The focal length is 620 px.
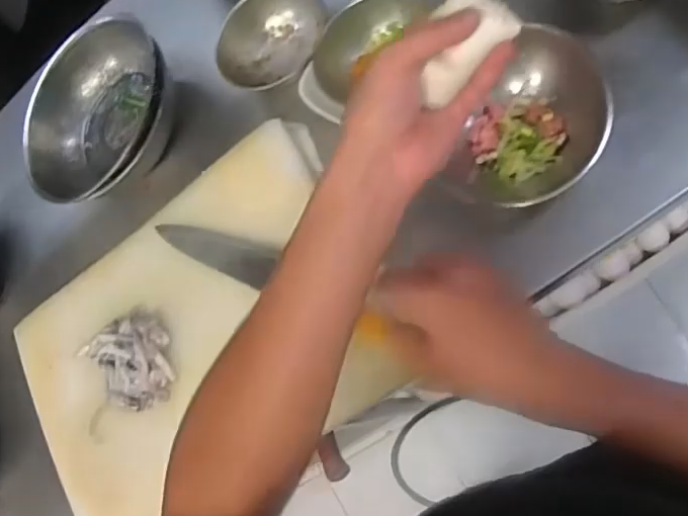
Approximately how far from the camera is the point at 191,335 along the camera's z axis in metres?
0.626

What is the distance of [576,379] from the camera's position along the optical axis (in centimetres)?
33.8

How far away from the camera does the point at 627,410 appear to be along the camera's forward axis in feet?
1.043

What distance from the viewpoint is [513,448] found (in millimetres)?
1142

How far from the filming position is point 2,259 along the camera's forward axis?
800mm

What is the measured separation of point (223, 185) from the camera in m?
0.650

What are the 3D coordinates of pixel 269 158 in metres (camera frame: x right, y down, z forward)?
(-0.077, -0.101, 0.630)

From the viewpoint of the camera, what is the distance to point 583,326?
1318mm

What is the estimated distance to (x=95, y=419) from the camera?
25.38 inches

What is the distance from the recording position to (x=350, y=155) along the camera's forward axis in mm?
358
